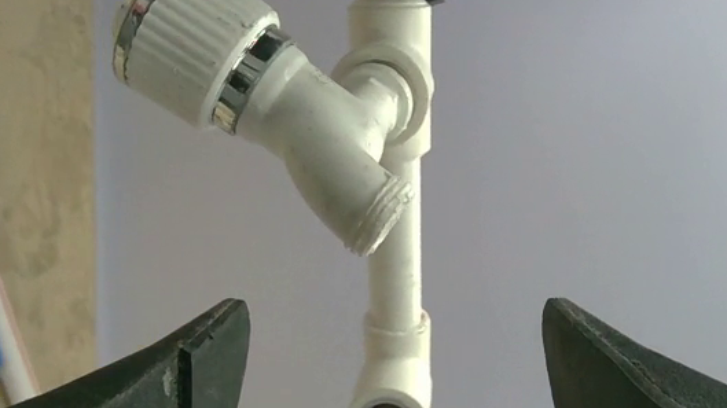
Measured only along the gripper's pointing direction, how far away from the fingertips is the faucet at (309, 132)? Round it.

about 1 inch

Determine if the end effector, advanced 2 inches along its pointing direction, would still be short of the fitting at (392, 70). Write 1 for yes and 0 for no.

1

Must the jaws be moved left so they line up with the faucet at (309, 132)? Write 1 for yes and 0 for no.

1

